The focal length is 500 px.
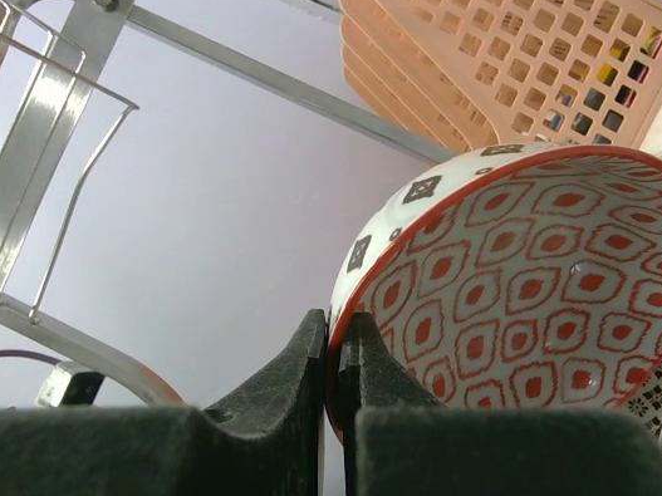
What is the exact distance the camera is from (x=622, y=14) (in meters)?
0.356

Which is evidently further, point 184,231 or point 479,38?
point 184,231

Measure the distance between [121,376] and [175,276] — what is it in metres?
0.448

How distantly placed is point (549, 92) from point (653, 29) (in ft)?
0.307

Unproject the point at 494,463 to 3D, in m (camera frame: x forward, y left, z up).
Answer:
(0.031, -0.011, -0.014)

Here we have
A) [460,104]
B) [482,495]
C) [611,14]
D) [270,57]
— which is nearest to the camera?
[482,495]

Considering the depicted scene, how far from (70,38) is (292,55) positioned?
47.3 centimetres

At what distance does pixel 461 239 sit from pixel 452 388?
0.187 feet

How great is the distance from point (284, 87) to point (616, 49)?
0.262m

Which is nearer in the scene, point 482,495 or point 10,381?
point 482,495

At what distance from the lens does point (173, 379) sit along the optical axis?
2.460ft

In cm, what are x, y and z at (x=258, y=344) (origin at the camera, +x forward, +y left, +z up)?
(73.9, 10.7, -14.4)

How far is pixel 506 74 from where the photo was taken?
0.362 meters

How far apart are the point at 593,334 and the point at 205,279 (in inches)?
24.76

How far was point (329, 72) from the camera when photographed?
0.717 meters

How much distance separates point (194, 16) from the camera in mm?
724

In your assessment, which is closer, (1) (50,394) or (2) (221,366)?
(1) (50,394)

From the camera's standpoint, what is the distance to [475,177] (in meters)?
0.113

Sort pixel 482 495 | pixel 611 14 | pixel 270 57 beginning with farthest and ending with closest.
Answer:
pixel 270 57, pixel 611 14, pixel 482 495

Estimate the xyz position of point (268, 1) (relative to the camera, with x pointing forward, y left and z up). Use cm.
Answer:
(71.8, 8.9, 35.2)

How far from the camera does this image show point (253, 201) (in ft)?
2.386

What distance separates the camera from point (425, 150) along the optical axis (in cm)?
28.1

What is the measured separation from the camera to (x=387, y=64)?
515 mm
